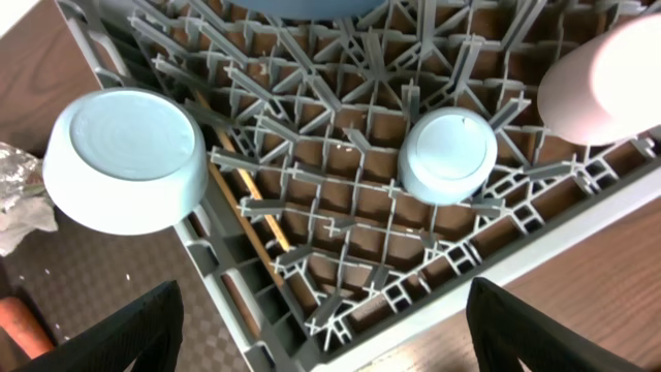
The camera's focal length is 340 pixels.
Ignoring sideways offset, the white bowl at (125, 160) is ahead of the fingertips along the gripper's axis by 0.145 m.
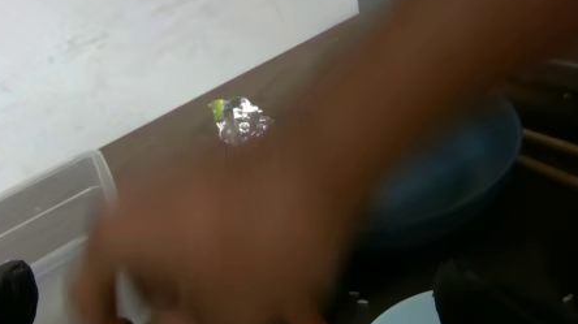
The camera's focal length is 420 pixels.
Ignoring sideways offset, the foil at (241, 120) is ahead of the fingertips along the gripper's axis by 0.354 m.
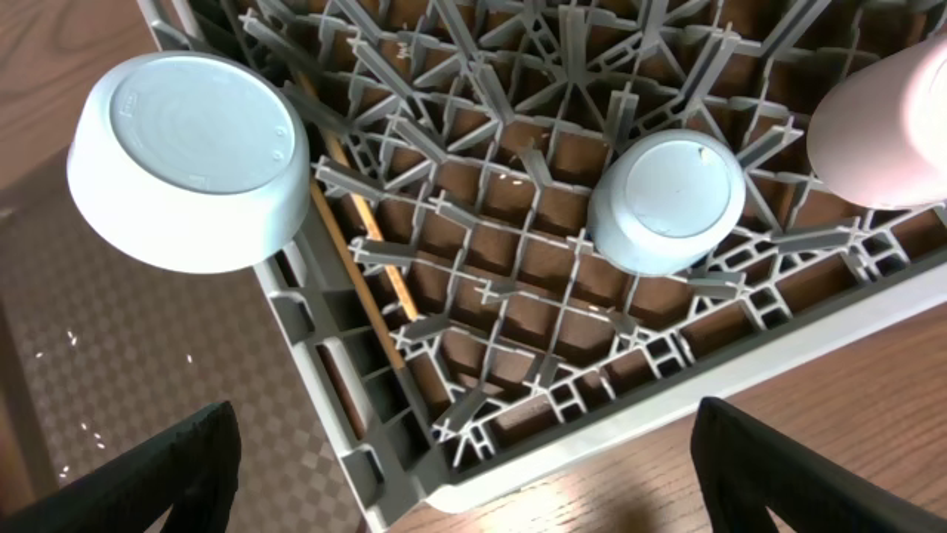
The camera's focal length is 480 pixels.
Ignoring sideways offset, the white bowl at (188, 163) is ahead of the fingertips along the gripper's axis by 0.149 m.
